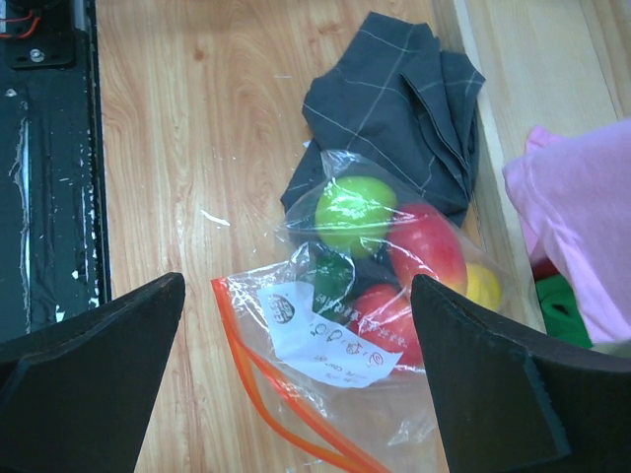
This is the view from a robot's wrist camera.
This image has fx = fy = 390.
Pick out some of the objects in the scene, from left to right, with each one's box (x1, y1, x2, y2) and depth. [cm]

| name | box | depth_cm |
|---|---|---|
| clear plastic bag | [213, 151, 509, 472] | 29.6 |
| dark checkered cloth | [281, 13, 484, 226] | 43.1 |
| yellow plastic ball | [466, 263, 502, 311] | 32.7 |
| pink cloth | [504, 119, 631, 343] | 21.9 |
| green cloth | [535, 275, 594, 349] | 36.0 |

